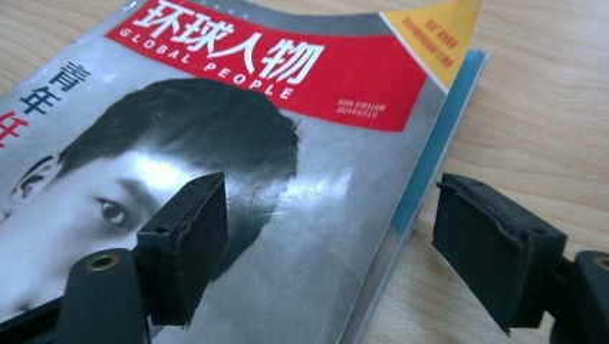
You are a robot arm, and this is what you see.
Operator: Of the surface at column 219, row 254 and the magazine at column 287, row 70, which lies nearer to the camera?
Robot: The surface at column 219, row 254 is in front.
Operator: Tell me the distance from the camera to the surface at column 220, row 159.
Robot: That's 132 millimeters.
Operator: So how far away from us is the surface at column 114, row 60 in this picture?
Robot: Looks like 173 millimeters.
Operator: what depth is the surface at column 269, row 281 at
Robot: Maybe 106 millimeters.
